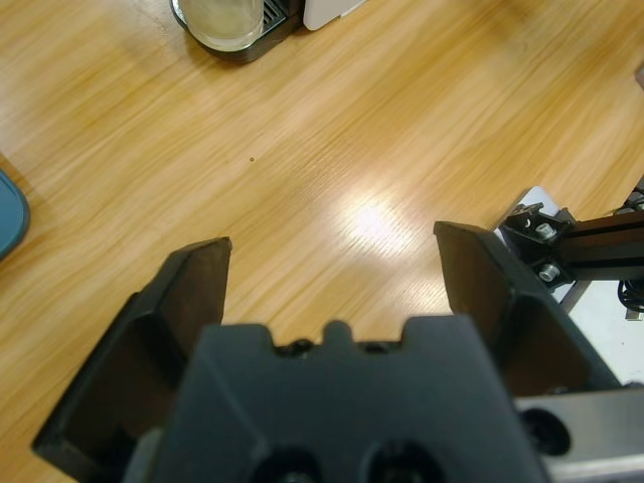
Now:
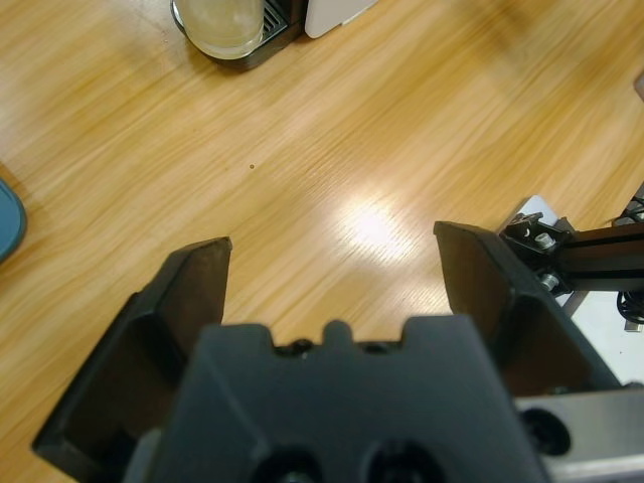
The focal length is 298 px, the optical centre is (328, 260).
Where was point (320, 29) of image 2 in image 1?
[319, 21]
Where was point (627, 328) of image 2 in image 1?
[628, 317]
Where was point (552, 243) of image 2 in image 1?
[553, 233]
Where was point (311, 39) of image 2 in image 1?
[310, 32]
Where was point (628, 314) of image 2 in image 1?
[629, 303]
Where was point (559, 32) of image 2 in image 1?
[560, 23]
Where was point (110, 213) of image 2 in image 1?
[112, 207]
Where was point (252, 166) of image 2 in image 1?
[252, 159]
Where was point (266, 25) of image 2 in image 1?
[265, 18]
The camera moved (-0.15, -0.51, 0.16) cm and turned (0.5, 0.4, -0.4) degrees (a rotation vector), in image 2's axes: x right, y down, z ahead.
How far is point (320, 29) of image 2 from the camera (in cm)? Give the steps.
Same point in image 1: (319, 21)
Lens distortion: small
Without the rotation = (319, 21) rotated by (-0.5, -0.4, 0.4) degrees = (319, 25)
Disparity in y = 25 - 29 = -4 px, too small to triangulate
Estimated depth ~ 28.2 cm
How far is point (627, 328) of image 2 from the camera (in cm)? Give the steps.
Same point in image 1: (628, 317)
Lens distortion: too large to triangulate
Estimated depth ~ 24.5 cm
